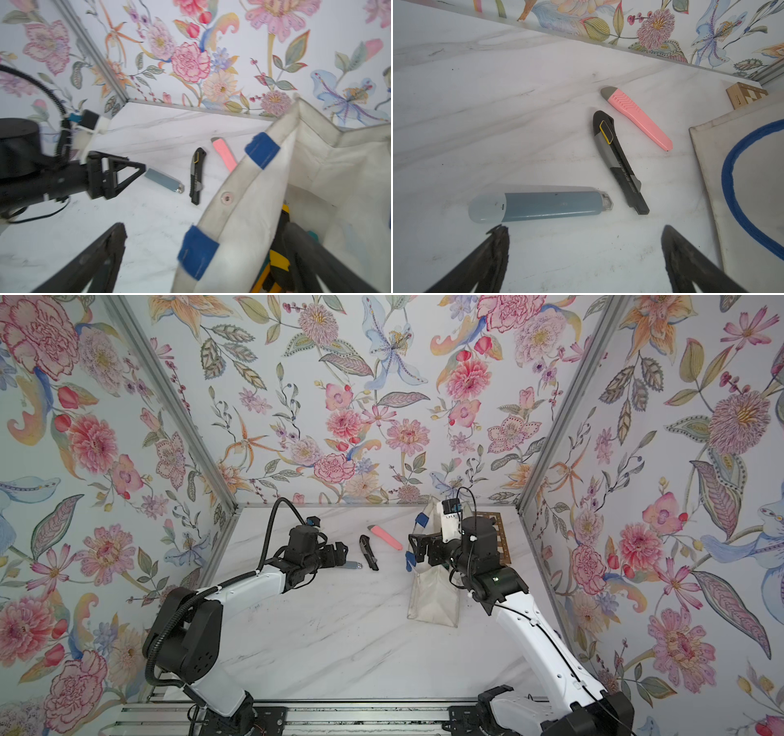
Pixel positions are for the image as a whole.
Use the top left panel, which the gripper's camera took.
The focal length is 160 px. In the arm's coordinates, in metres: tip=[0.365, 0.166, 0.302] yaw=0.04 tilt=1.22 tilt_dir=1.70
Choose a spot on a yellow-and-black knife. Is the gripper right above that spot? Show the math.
Yellow-and-black knife: at (279, 261)
Going straight down, the gripper lands at: (229, 266)
Error right in the image ≈ 0.069 m
Error up in the image ≈ 0.018 m
Image right, in the arm's axes = (cos(yaw), sin(yaw)) = (cos(0.04), sin(0.04)) = (0.999, 0.040)
Image up, in the arm's axes = (-sin(yaw), cos(yaw)) = (-0.040, 0.999)
Move = error right × image right + error up × image up = 0.069 × (0.999, 0.040) + 0.018 × (-0.040, 0.999) = (0.068, 0.021) m
Goal = tip + move = (0.365, 0.166) + (0.068, 0.021) = (0.433, 0.187) m
Length of the move = √(0.068² + 0.021²) = 0.071 m
Lined up (within 0.02 m)? 0.071 ≥ 0.02, so no
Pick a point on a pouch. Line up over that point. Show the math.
Pouch: at (342, 162)
Going straight down, the gripper lands at: (229, 266)
Error right in the image ≈ 0.165 m
Error up in the image ≈ 0.106 m
Image right, in the arm's axes = (cos(yaw), sin(yaw)) = (cos(0.04), sin(0.04)) = (0.999, 0.040)
Image up, in the arm's axes = (-sin(yaw), cos(yaw)) = (-0.040, 0.999)
Move = error right × image right + error up × image up = 0.165 × (0.999, 0.040) + 0.106 × (-0.040, 0.999) = (0.161, 0.112) m
Goal = tip + move = (0.365, 0.166) + (0.161, 0.112) = (0.526, 0.278) m
Length of the move = √(0.161² + 0.112²) = 0.196 m
Lined up before moving (within 0.02 m)? 0.196 ≥ 0.02, so no
